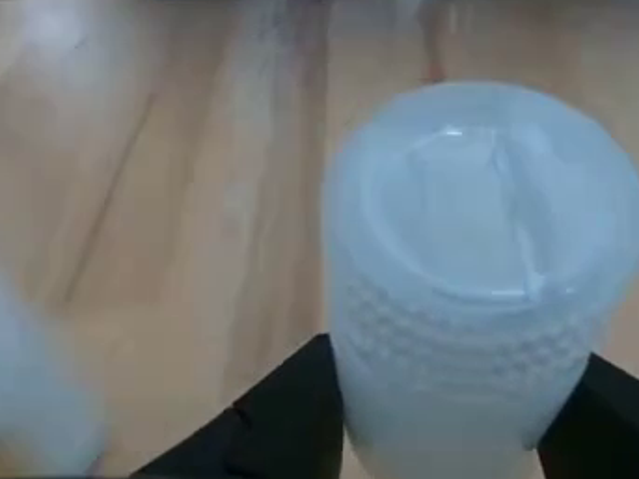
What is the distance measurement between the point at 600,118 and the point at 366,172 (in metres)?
0.183

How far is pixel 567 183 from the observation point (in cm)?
6.1

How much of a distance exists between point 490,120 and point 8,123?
0.765 feet

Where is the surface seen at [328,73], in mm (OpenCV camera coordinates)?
(5, -69, 252)

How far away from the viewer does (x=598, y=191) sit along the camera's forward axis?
0.199 feet

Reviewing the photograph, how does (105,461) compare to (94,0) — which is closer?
(105,461)

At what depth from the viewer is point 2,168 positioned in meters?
0.228

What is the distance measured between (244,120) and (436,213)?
18.3 cm

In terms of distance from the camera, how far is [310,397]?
7.6cm

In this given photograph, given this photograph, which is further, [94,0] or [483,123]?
[94,0]

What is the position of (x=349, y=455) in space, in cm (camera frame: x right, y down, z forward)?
(0.7, 5.0, 13.7)

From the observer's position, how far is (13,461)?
0.123m

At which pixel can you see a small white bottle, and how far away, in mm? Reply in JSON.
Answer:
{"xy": [483, 289], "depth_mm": 57}

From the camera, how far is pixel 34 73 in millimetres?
274

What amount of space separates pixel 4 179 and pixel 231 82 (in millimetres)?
93

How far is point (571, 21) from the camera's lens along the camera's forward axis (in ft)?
0.865

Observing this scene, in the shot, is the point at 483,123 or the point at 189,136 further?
the point at 189,136

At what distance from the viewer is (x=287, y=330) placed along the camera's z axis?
0.165m
